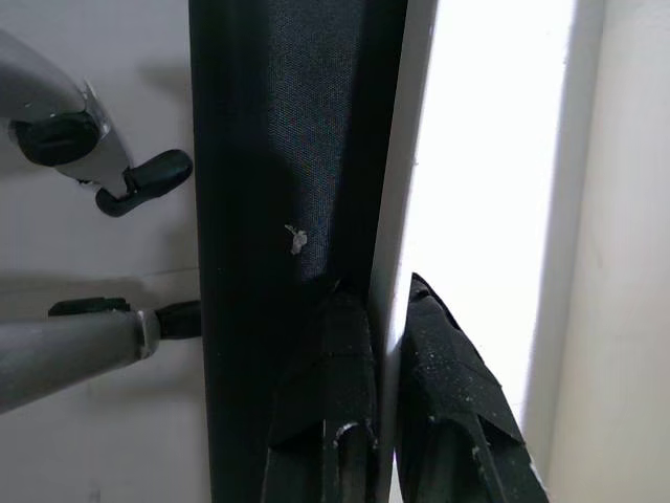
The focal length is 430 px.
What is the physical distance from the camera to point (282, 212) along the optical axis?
4.11 inches

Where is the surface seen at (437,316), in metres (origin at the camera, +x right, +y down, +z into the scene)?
(0.019, 0.013, 0.077)

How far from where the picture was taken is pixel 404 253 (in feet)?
0.237

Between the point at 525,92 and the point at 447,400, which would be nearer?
the point at 447,400

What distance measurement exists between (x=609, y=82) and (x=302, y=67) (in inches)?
4.66

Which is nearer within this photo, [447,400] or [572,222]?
[447,400]

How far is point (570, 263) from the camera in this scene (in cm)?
15.5

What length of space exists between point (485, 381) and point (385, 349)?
0.017 metres

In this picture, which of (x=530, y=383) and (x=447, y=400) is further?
(x=530, y=383)

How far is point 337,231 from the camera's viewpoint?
0.107 meters

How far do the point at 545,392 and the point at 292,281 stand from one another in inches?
4.37

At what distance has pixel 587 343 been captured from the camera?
0.155m

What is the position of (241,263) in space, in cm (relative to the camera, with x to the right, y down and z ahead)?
(-2.4, 0.4, 10.7)

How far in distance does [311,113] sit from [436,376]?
2.98 inches

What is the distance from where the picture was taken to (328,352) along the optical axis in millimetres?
69

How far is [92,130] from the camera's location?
0.413 metres

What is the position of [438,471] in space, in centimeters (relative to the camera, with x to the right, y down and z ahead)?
(1.5, 3.3, 6.3)

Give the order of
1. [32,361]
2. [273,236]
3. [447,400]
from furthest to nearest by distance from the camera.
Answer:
[32,361]
[273,236]
[447,400]

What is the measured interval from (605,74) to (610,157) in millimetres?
31

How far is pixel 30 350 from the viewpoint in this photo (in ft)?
1.163

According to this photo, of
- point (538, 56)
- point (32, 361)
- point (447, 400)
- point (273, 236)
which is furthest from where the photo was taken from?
point (32, 361)

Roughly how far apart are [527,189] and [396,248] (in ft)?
0.304

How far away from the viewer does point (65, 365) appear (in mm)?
391
